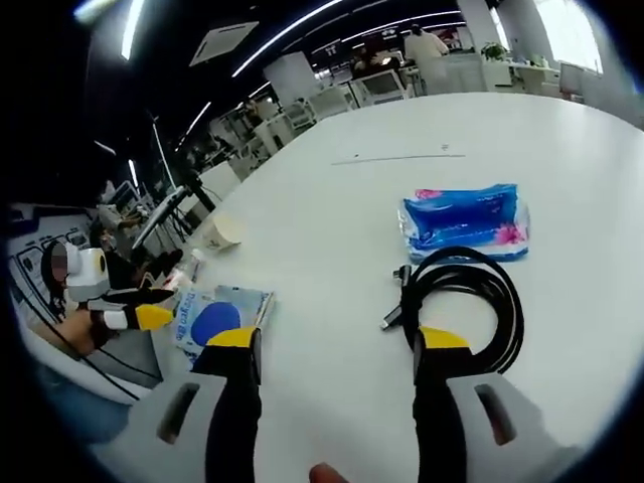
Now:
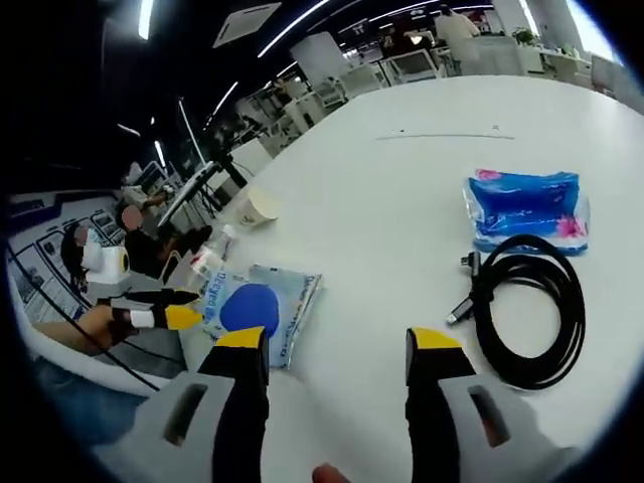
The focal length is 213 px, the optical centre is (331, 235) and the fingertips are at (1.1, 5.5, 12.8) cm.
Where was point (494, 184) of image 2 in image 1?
[428, 203]
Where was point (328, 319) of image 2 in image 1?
[282, 330]
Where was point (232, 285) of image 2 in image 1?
[201, 304]
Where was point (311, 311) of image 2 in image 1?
[266, 323]
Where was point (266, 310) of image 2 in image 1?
[230, 324]
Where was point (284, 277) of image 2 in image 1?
[244, 295]
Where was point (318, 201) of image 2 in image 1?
[277, 226]
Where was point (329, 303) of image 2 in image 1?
[282, 316]
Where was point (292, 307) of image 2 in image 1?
[251, 320]
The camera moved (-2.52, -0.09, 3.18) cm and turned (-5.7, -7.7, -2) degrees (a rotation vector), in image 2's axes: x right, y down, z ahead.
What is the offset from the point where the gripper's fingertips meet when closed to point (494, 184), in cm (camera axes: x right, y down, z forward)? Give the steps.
Same point in image 1: (428, 203)
Lens distortion: too large to triangulate
Depth ≈ 15.4 cm
Right of the camera ≈ 15.4 cm
Down from the camera ≈ -4.9 cm
From the fingertips = (right, down, depth) - fingertips = (15.4, -4.9, 15.4) - (1.1, 5.5, 12.8) = (14.3, -10.4, 2.6) cm
Between the fingers? no
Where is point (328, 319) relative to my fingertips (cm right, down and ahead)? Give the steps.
Same point in image 1: (282, 330)
Lens distortion: too large to triangulate
Depth ≈ 19.2 cm
Right of the camera ≈ -0.3 cm
Down from the camera ≈ 8.0 cm
From the fingertips = (right, down, depth) - fingertips = (-0.3, 8.0, 19.2) - (1.1, 5.5, 12.8) = (-1.4, 2.5, 6.4) cm
Between the fingers? no
